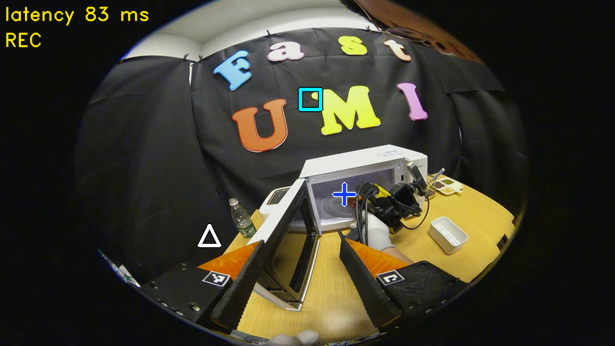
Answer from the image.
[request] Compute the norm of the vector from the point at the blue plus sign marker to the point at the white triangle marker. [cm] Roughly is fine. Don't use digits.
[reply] seventy-four centimetres
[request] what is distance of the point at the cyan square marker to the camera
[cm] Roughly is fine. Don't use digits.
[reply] seventy-three centimetres
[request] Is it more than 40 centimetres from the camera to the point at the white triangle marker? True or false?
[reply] true
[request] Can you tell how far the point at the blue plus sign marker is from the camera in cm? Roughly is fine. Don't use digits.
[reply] sixty-three centimetres
